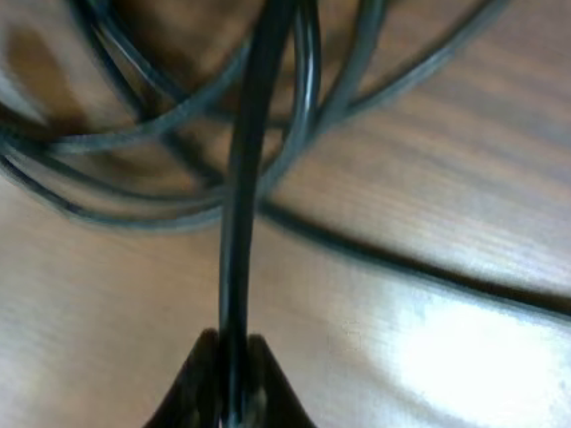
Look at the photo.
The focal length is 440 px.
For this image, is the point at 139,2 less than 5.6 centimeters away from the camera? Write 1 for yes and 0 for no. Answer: 0
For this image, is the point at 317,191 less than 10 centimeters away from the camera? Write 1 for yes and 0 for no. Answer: 0
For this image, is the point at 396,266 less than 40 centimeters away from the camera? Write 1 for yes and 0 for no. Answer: 1
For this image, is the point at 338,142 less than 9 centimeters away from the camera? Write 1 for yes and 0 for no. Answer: 0
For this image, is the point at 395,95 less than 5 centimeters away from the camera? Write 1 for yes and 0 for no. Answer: 0
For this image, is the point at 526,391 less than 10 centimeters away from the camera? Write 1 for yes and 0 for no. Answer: 0
